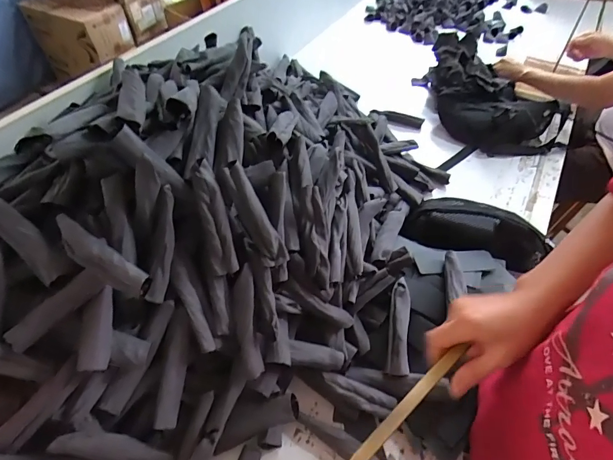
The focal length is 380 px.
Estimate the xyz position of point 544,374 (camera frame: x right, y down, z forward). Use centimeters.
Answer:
(21.0, 12.7, 33.2)

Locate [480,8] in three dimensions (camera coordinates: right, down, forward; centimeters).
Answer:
(71.4, -90.7, 153.7)

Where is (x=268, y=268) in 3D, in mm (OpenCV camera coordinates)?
(-52, 52, 511)

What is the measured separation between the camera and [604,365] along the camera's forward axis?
25.6cm

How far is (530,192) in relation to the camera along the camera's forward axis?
34.92 inches

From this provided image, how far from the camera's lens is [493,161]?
939mm

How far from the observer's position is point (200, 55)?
2.037 feet

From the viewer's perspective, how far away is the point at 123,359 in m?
0.454

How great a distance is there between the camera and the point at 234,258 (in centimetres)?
50.3

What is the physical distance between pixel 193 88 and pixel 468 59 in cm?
85.2

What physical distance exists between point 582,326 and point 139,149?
46.8cm

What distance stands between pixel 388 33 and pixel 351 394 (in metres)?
1.407

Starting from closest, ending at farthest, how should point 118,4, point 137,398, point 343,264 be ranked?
1. point 137,398
2. point 343,264
3. point 118,4

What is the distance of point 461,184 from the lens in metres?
0.889

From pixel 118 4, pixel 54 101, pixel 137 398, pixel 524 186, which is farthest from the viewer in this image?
pixel 118 4

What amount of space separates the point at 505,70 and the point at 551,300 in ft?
3.146

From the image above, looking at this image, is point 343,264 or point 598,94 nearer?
point 343,264

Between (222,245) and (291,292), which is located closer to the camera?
(222,245)

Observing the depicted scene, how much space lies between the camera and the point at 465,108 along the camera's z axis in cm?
100.4

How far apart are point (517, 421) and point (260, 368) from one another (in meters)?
0.299

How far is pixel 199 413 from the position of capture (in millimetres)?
501

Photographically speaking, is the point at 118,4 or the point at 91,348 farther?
the point at 118,4

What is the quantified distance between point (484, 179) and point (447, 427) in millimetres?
598
